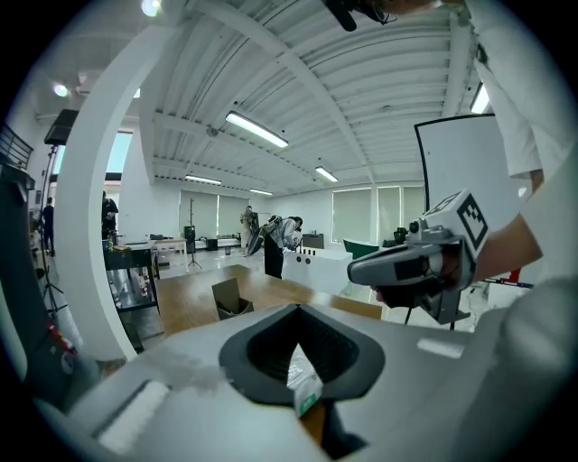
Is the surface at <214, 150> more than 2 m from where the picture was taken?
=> yes
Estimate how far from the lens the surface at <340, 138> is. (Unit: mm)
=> 2351 mm.
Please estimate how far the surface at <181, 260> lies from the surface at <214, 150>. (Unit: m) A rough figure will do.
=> I get 3.24 m.
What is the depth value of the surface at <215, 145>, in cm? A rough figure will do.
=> Estimated at 261 cm.
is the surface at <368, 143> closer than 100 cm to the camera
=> no
